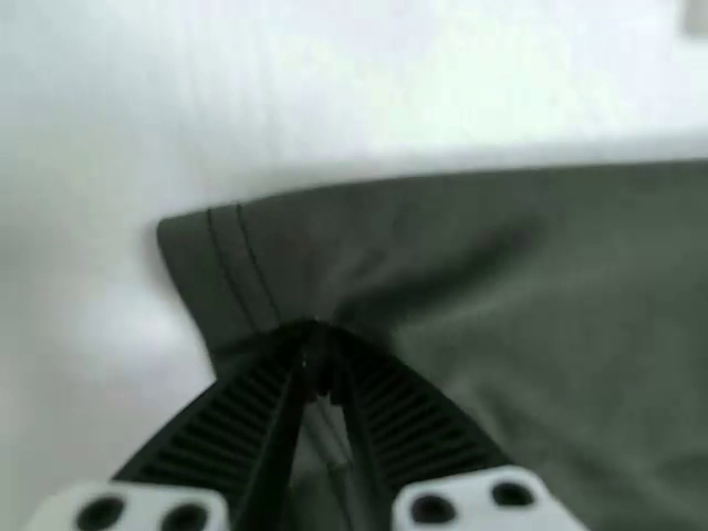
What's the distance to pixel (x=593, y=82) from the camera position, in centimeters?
I'd say 10 cm.
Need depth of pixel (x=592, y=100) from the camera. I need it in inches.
About 4 in from the camera.
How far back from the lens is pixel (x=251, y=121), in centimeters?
About 11 cm.
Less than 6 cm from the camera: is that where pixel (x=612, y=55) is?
No
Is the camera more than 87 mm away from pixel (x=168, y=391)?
Yes
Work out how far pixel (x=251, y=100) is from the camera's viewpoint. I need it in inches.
Close to 4 in.
